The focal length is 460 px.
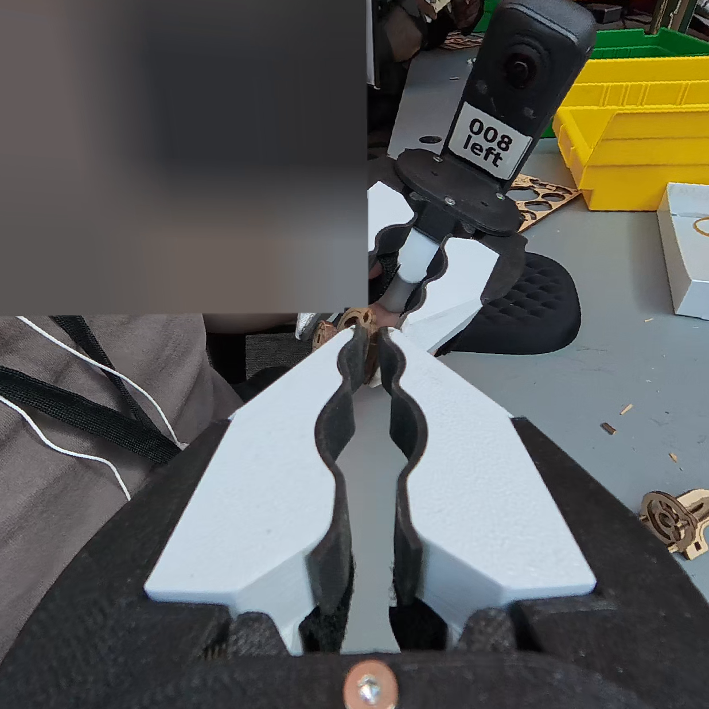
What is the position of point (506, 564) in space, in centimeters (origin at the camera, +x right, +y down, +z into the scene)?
(2.2, 3.1, 6.5)

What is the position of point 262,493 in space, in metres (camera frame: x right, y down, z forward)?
(-0.015, 0.024, 0.079)

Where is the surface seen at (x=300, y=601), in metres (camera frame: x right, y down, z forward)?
(-0.008, 0.038, 0.070)

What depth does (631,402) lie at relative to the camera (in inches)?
11.81

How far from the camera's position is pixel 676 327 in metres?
0.350

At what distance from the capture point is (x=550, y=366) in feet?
1.087

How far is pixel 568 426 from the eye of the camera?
0.954 ft

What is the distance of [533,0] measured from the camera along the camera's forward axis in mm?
192

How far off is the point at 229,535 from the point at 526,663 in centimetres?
4.5

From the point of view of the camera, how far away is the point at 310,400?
101 millimetres

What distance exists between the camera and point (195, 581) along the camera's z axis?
65 mm

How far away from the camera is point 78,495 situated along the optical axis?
23.4 centimetres

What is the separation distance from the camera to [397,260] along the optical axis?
0.809ft
